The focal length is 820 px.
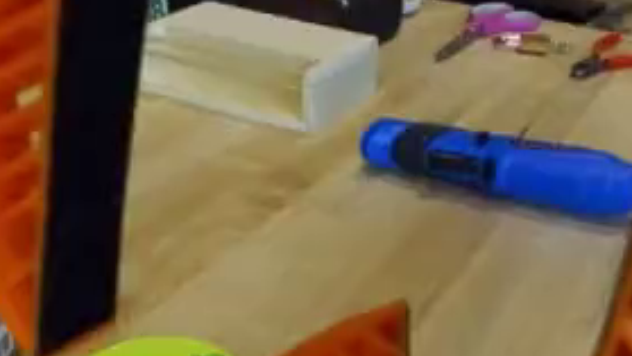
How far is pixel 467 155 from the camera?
580 mm

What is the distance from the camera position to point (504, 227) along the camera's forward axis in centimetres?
55.3

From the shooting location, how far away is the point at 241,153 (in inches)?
25.79

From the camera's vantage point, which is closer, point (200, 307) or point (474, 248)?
point (200, 307)

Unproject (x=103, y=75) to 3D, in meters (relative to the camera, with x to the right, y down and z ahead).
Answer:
(-0.041, -0.019, 0.170)

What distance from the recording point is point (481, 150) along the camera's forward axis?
0.578 meters

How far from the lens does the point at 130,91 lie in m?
0.175

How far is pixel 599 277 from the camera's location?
1.636 feet

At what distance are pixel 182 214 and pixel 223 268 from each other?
0.245 feet

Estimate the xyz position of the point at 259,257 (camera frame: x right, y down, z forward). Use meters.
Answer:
(-0.035, 0.050, 0.521)

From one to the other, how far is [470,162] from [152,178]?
22.8cm

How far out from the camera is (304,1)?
0.824m

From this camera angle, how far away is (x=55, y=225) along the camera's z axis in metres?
0.172

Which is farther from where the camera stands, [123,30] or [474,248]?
[474,248]

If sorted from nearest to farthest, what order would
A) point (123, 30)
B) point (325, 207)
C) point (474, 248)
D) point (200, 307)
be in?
point (123, 30) → point (200, 307) → point (474, 248) → point (325, 207)

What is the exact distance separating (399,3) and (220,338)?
0.555 m

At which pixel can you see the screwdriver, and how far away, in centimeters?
(508, 166), 56.5 centimeters

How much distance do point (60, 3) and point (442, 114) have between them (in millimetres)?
592
